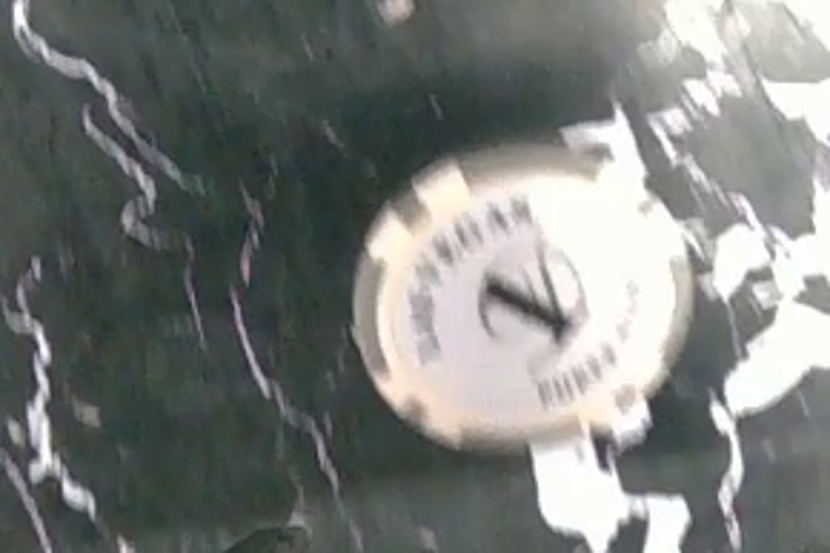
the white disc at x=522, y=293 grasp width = 0.040 meters.
